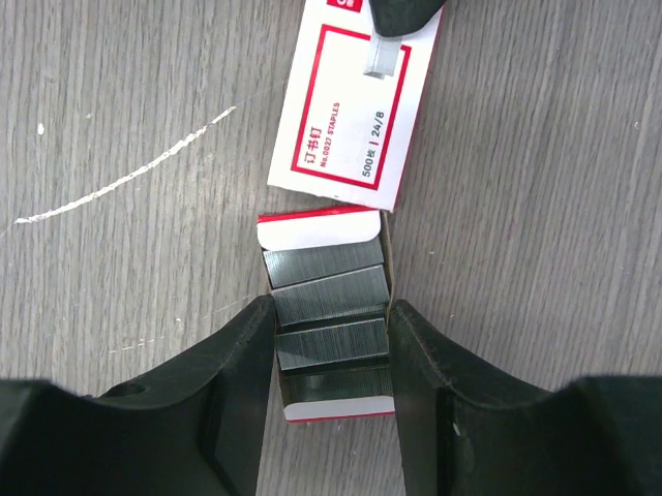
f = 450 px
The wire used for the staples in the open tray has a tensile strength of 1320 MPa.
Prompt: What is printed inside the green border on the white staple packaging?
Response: The border is red, not green, and inside it are Chinese characters along with "No.0027 STAPLES" and "500枚 | 24/8".

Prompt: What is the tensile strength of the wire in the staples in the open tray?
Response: The staple wire has a tensile strength of 1320 MPa.

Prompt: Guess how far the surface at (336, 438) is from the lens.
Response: The camera is 6.3 inches from the surface at (336, 438).

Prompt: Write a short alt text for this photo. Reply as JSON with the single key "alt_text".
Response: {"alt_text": "Black gripper fingers on either side of an open tray of staples, with a red and white staple package above it on a grey wood-grain surface"}

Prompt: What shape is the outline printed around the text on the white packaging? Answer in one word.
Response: Rectangle

